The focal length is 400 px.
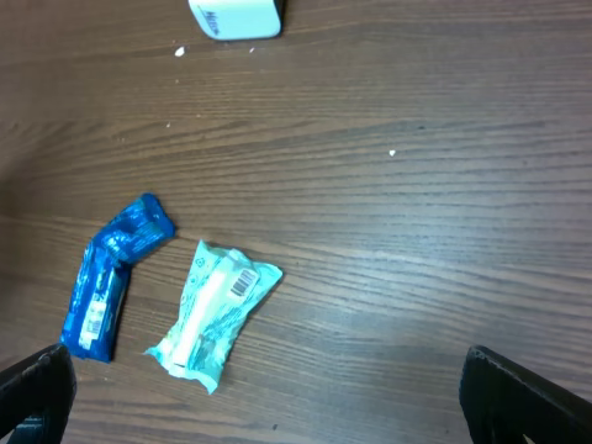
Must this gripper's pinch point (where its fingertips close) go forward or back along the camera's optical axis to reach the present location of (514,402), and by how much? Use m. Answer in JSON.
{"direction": "back", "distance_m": 0.017}

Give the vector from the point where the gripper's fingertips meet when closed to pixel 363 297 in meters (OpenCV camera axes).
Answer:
(0.064, 0.030, 0.253)

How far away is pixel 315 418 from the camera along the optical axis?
340 mm

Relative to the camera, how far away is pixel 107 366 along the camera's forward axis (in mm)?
401

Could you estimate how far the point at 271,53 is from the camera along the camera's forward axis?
41.6cm

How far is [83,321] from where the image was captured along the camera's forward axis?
0.381m

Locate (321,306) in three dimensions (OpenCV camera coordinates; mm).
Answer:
(22, 74, 356)

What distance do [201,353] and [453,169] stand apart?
26.6 cm

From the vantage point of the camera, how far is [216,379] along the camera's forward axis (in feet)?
1.112

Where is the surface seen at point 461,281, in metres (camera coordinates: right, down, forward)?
(0.132, 0.048, 0.331)

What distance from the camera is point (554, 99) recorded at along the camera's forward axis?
338 mm

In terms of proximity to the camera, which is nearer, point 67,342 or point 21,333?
point 67,342

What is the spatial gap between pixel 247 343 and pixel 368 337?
0.359ft

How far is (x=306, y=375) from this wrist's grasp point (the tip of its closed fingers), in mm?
273

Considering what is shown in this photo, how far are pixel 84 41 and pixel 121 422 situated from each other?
1.508 ft

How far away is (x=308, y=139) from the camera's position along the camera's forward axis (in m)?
0.388

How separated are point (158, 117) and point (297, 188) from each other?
0.188m

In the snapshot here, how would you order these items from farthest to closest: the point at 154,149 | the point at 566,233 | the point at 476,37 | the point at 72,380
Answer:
the point at 154,149 > the point at 476,37 > the point at 566,233 > the point at 72,380

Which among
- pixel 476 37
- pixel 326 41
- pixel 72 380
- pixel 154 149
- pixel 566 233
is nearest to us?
pixel 72 380

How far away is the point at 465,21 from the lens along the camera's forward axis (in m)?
0.369

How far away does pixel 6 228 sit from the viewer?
1.551ft

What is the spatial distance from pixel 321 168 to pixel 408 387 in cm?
20.2

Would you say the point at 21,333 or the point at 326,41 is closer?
the point at 326,41

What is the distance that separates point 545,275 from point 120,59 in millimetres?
494

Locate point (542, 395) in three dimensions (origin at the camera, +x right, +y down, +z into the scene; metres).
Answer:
(0.042, 0.030, 0.071)

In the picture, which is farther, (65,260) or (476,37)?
(65,260)

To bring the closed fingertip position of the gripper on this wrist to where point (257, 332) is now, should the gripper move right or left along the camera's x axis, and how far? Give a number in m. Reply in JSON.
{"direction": "left", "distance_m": 0.029}
